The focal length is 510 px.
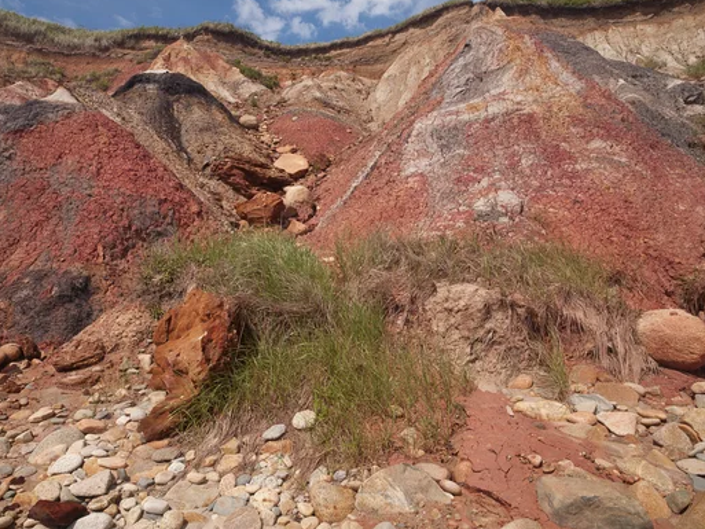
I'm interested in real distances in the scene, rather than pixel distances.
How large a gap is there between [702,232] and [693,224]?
0.13 metres

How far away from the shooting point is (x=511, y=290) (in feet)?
12.9

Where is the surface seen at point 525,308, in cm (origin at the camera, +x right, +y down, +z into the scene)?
(126, 32, 376)

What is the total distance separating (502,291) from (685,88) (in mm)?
5649

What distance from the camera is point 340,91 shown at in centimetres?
1497

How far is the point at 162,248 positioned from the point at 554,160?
4.39 meters

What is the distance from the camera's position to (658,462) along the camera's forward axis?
2.58 m

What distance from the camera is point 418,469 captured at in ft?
8.23

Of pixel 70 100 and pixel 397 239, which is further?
pixel 70 100

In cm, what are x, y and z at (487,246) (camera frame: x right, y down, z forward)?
(127, -17, 485)

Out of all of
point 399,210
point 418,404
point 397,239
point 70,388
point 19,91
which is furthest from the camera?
point 19,91

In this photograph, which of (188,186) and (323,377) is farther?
(188,186)

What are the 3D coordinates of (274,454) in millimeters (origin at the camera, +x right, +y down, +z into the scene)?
(-445, 1071, 2863)

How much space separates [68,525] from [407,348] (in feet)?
7.24

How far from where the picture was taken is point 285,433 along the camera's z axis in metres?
3.02

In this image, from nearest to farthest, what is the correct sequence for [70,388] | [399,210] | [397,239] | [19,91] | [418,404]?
1. [418,404]
2. [70,388]
3. [397,239]
4. [399,210]
5. [19,91]

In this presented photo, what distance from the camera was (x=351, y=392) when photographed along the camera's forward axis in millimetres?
3076

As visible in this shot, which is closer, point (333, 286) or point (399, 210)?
point (333, 286)

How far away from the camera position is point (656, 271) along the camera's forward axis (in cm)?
477

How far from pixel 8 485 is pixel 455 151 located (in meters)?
5.49

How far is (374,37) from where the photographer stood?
22986 millimetres

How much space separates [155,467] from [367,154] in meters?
5.69

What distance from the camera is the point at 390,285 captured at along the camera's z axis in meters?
4.05
